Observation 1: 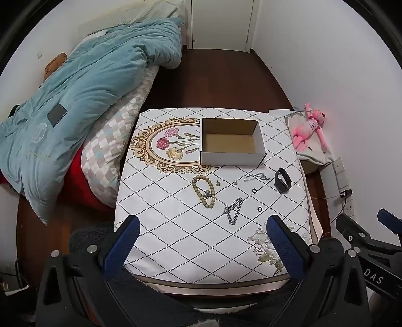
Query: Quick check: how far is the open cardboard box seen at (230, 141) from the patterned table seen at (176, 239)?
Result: 33.1cm
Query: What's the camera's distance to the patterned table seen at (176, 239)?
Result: 35.6cm
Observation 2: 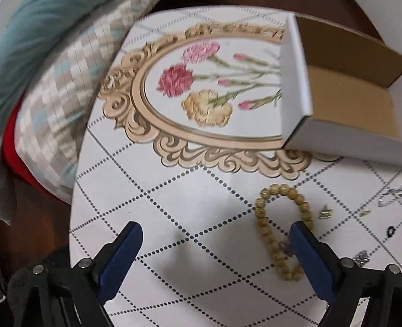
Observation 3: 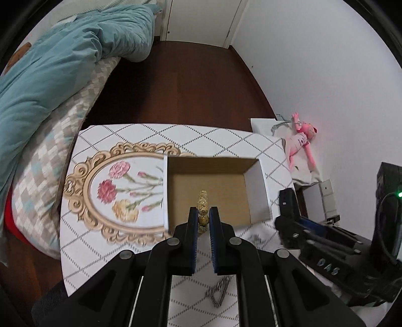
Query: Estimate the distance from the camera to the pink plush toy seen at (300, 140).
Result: 70.5cm
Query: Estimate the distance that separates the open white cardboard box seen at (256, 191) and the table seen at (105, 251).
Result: 31.5cm
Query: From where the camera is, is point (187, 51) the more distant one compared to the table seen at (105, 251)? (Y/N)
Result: Y
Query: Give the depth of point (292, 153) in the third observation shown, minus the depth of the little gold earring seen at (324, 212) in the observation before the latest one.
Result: 59.3cm
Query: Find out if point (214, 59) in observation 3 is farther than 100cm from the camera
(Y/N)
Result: Y
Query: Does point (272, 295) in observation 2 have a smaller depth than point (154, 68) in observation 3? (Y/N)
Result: Y
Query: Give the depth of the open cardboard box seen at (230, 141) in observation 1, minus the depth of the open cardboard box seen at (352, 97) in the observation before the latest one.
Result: 30.8cm
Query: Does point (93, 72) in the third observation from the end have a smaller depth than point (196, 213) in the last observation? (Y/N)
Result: N
